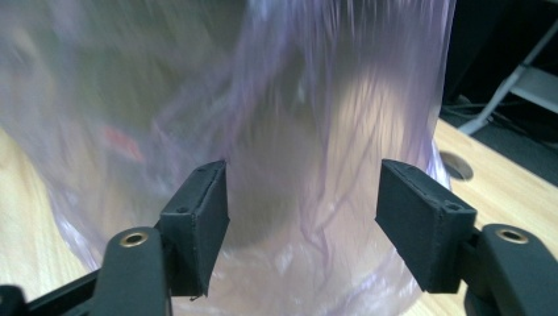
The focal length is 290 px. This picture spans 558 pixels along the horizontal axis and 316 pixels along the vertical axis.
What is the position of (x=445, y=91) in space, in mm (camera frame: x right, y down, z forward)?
(939, -374, 1598)

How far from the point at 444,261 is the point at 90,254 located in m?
0.210

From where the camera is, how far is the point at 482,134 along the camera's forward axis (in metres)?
1.649

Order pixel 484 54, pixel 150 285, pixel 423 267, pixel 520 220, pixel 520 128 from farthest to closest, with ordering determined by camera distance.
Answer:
pixel 520 128 → pixel 484 54 → pixel 520 220 → pixel 423 267 → pixel 150 285

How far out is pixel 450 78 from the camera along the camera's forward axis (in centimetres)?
155.2

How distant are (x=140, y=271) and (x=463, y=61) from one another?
1791 millimetres

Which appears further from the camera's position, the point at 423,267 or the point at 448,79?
the point at 448,79

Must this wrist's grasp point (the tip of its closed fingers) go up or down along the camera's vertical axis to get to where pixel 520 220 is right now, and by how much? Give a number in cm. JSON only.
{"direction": "down", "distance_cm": 5.8}

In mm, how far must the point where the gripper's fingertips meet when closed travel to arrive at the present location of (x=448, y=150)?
324

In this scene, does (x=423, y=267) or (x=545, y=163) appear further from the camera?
(x=545, y=163)

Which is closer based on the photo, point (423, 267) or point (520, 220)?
point (423, 267)

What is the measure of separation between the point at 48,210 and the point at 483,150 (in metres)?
0.477

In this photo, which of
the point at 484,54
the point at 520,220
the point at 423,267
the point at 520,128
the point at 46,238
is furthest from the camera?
the point at 520,128

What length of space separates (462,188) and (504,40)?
1559mm

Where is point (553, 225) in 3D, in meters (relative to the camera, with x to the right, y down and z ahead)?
(0.284, 0.070, 0.294)

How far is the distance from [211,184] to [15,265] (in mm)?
194

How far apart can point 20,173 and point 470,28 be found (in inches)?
69.94

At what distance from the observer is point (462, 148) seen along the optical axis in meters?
0.370

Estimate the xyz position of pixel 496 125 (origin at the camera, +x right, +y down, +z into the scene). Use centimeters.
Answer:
(134.2, -19.8, 174.3)

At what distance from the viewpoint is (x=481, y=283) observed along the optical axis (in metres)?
0.061

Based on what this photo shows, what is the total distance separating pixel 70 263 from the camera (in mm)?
193

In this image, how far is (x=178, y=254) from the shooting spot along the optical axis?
2.69 inches

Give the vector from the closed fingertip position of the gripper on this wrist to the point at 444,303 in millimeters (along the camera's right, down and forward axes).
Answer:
(117, 104, 103)

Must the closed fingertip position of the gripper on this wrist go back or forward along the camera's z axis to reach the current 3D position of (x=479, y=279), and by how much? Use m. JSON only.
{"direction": "back", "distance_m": 0.050}

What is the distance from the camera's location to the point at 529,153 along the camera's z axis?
157.9cm

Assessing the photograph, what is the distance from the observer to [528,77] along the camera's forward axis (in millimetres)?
1469

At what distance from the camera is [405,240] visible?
0.084 metres
